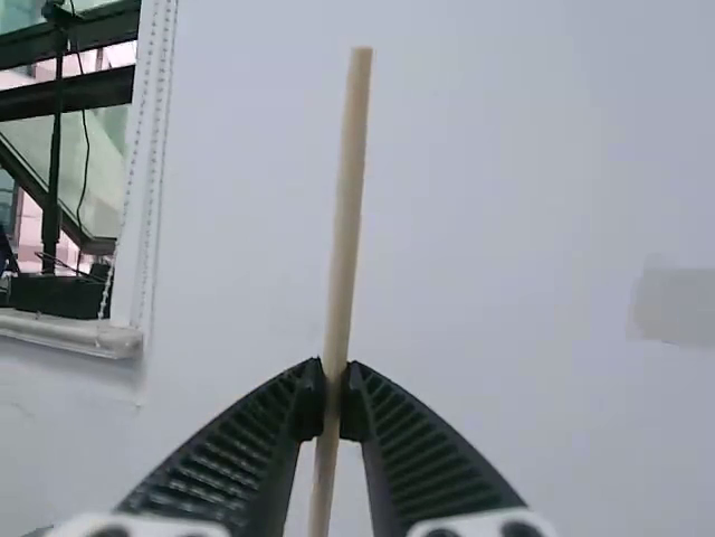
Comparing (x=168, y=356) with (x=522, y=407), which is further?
(x=168, y=356)

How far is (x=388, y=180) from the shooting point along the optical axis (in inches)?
18.75

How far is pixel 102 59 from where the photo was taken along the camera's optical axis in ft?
3.702

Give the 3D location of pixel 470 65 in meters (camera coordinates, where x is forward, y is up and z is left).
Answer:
(0.444, 0.180, -0.090)

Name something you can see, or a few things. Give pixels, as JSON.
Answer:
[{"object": "single chopstick", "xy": [348, 190]}]

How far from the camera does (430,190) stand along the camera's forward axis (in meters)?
0.456

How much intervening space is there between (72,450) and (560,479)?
638 millimetres

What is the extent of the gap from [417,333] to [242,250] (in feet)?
0.750

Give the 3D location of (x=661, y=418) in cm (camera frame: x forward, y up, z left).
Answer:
(38.0, -11.2, -22.1)

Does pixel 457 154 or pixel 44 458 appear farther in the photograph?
pixel 44 458

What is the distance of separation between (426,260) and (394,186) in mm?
76

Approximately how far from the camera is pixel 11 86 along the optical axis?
50.29 inches

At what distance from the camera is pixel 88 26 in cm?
114.3

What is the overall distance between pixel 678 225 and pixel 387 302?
0.800ft

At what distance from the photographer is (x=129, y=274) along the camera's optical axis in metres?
0.659

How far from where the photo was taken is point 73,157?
44.35 inches

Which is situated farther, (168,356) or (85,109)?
(85,109)

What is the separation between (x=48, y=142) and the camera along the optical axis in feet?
3.985
